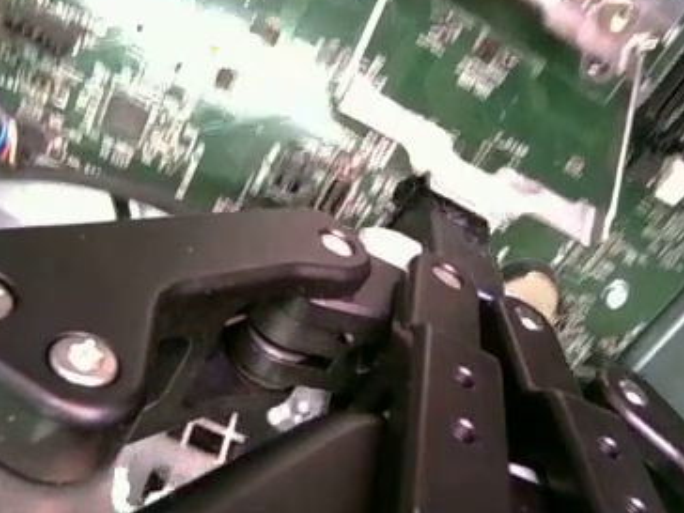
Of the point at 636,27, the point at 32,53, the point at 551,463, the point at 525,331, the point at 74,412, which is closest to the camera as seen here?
the point at 74,412

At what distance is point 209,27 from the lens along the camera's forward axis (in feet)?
0.63

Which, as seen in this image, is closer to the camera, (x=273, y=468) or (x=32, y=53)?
(x=273, y=468)

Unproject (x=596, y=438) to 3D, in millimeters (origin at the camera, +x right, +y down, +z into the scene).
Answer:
(34, 24, 96)

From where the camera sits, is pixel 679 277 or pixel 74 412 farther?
pixel 679 277

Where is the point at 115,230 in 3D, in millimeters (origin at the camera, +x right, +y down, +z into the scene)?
(-29, -3, 96)

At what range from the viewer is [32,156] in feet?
0.69

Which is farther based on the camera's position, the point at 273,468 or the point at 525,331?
the point at 525,331

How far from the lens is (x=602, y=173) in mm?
201

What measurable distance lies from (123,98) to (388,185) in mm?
75

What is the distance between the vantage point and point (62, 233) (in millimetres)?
90

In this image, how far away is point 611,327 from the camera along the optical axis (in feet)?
0.74

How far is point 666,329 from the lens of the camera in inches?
8.57

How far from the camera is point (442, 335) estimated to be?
0.341 ft

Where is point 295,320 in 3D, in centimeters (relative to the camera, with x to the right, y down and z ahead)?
(-0.7, 1.0, 11.2)

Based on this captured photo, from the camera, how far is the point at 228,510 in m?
0.07

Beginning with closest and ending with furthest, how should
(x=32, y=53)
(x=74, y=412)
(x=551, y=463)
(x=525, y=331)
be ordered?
(x=74, y=412)
(x=551, y=463)
(x=525, y=331)
(x=32, y=53)

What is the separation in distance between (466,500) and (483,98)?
13.9 centimetres

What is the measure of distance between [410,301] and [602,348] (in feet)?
0.44

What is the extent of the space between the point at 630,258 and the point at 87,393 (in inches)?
7.05

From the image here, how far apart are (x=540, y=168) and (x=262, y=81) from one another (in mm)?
78

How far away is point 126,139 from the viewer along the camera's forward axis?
0.21 m

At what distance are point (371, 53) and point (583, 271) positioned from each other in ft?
0.29
